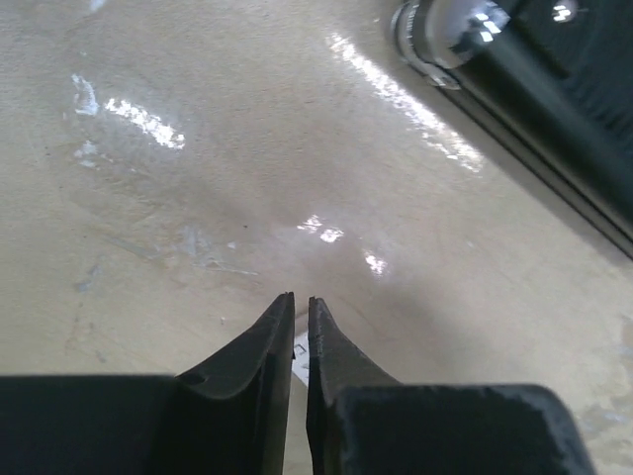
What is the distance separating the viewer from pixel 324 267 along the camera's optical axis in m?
0.195

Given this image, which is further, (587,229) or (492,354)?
(492,354)

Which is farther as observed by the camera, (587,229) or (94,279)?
(587,229)

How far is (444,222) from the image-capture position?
19.2 centimetres

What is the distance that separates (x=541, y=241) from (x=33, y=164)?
24.3 cm

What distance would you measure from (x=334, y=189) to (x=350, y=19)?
6.9cm

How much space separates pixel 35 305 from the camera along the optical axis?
0.602 feet

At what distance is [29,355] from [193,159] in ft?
0.449

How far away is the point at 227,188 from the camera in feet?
0.561

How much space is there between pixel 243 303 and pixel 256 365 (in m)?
0.120

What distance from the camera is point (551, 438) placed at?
3.0 centimetres

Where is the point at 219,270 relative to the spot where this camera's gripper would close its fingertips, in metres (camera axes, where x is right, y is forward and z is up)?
(-0.042, 0.040, 0.010)

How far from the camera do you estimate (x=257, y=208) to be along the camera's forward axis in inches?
6.96

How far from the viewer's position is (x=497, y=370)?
245mm

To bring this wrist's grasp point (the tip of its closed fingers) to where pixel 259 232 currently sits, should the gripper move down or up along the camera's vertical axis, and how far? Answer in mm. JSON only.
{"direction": "up", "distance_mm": 28}

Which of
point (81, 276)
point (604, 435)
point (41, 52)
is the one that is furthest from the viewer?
point (604, 435)

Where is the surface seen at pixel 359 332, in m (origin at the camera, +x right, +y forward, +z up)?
(0.021, 0.216, -0.052)

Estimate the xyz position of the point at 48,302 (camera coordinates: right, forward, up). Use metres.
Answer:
(-0.132, 0.184, -0.030)

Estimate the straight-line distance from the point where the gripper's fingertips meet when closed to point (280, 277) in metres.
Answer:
0.048

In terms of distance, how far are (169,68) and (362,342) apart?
0.165 metres

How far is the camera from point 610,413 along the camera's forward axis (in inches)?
11.02

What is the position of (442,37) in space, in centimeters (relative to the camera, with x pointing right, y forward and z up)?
(3.3, 10.5, 5.6)

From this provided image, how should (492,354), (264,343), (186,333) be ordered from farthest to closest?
(492,354), (186,333), (264,343)

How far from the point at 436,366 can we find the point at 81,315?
199mm

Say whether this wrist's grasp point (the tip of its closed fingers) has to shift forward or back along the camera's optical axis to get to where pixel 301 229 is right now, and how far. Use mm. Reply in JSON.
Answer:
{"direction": "forward", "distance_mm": 36}

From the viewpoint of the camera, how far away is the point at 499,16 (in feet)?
0.314

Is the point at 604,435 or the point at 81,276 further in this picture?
the point at 604,435
